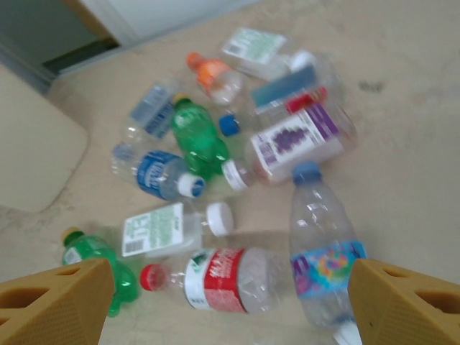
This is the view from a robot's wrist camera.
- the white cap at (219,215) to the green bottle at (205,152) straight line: 9 cm.
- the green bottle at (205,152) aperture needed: 6 cm.
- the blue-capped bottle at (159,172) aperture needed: 6 cm.
